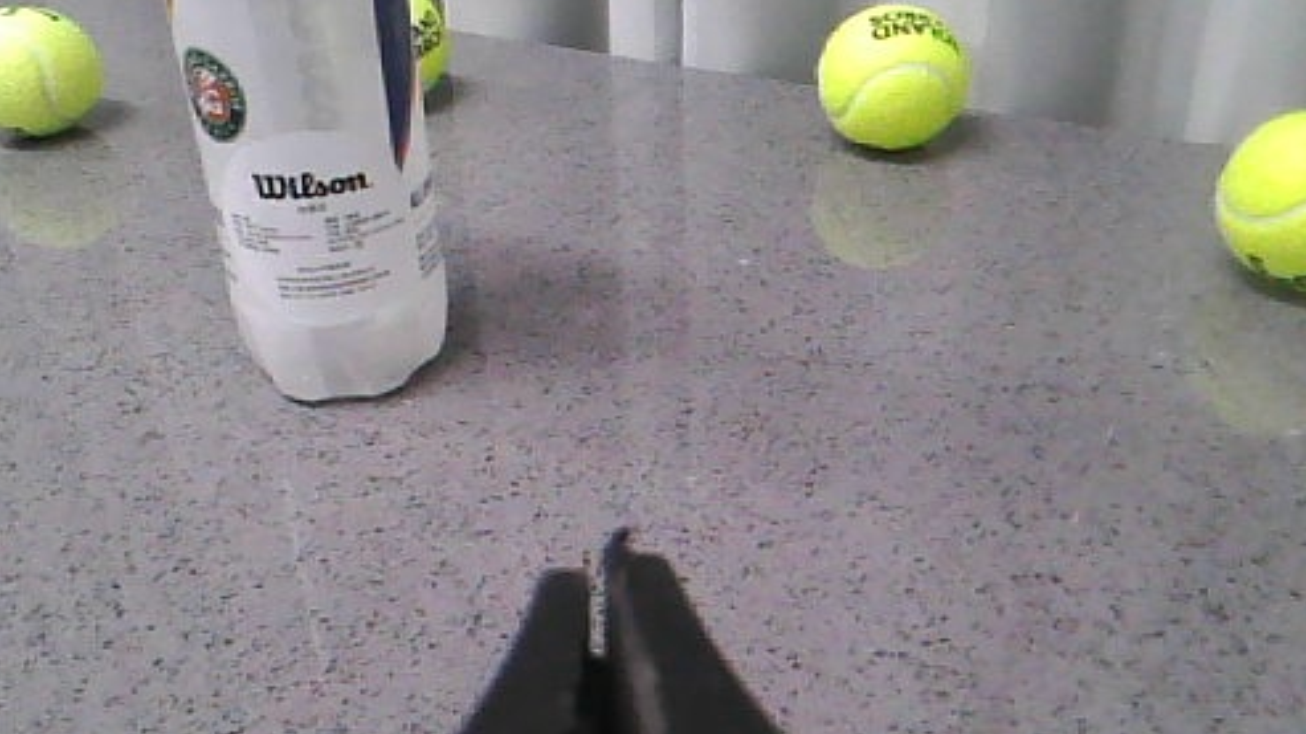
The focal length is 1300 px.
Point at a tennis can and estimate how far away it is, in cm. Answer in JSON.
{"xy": [295, 70], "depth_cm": 38.5}
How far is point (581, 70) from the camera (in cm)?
75.5
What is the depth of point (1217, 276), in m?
0.52
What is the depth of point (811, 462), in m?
0.42
